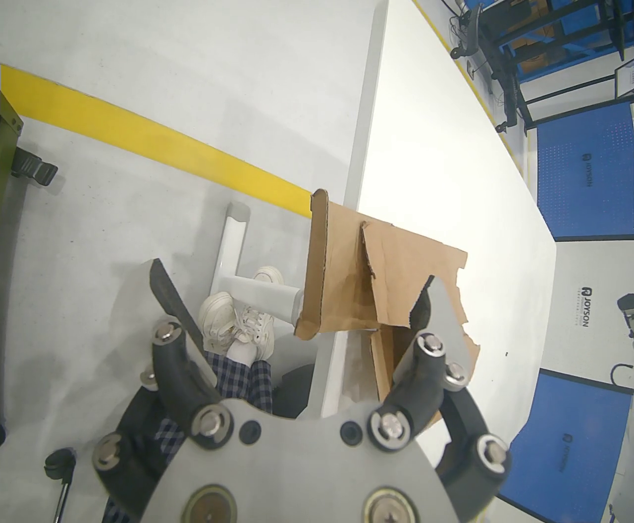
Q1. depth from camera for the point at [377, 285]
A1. 6 in

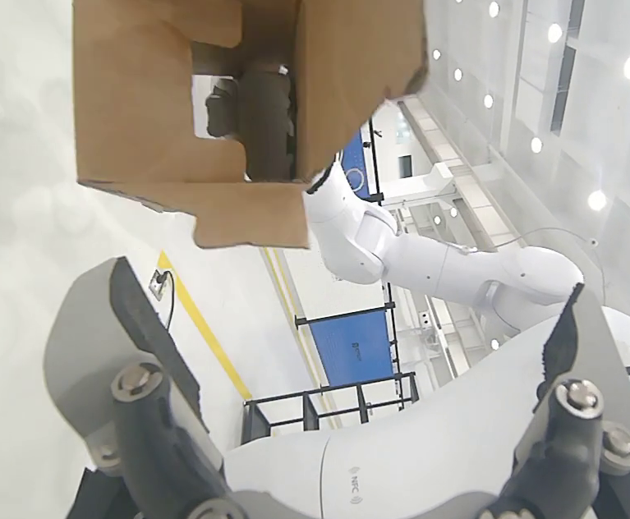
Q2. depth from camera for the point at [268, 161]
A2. 8 in

